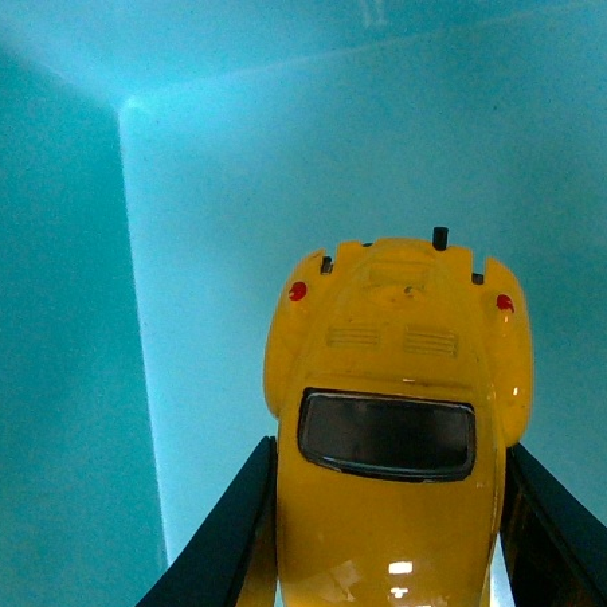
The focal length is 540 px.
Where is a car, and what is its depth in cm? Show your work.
Location: (399, 356)
Edges: (278, 435), (521, 435)
Size in the image = 521 - 278 = 243 px
True size ≈ 3.8 cm
Depth = focal length * true size / size in the image = 540 * 3.8 / 243 = 8.4 cm
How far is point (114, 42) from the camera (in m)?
0.158
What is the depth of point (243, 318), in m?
0.184
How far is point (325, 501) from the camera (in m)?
0.078
